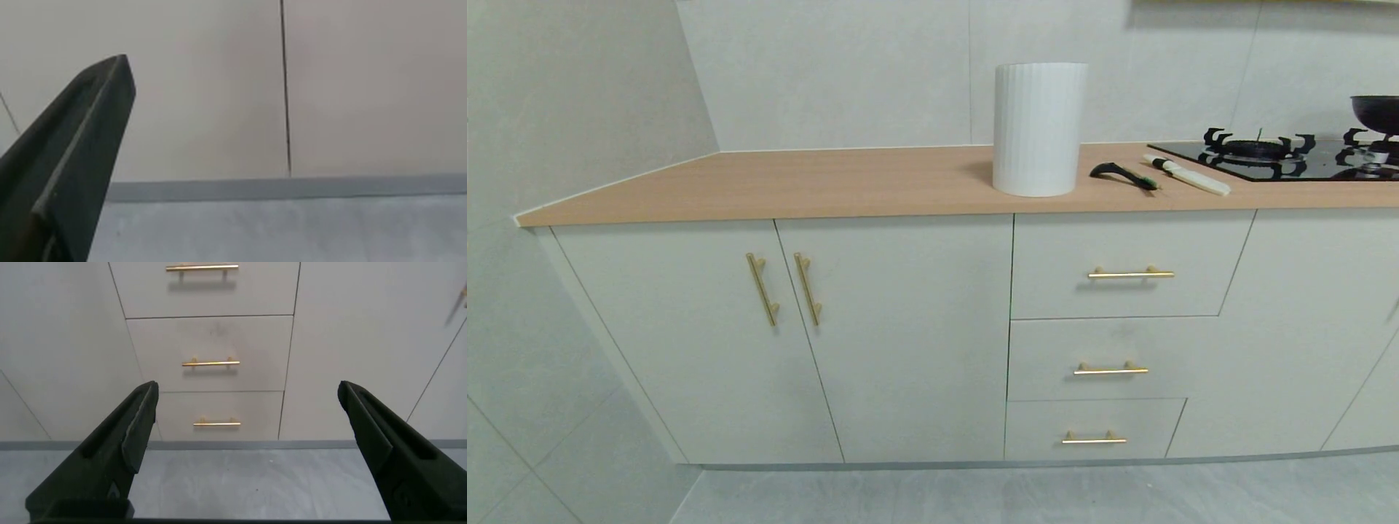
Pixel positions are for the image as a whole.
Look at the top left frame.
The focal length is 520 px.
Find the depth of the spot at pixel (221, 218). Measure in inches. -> 36.8 inches
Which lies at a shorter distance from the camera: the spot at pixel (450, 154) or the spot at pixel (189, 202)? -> the spot at pixel (450, 154)
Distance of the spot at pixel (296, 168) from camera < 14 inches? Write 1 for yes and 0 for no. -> 0
